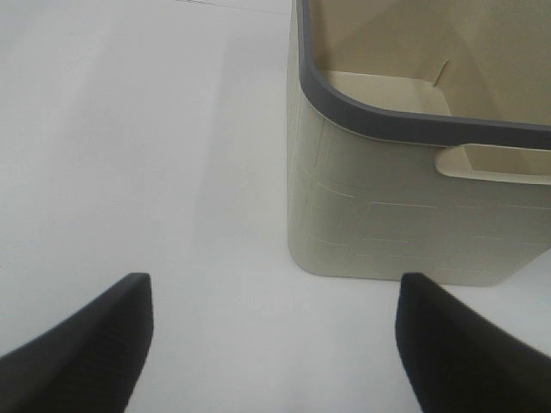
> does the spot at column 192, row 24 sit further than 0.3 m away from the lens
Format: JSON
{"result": true}
